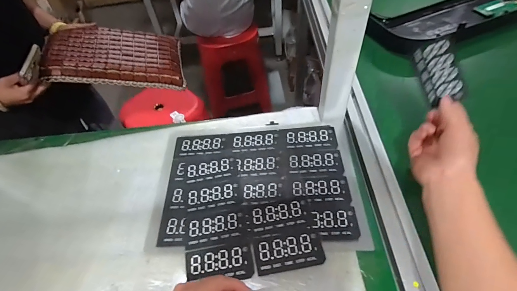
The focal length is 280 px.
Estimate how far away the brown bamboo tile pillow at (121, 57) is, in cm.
72.9
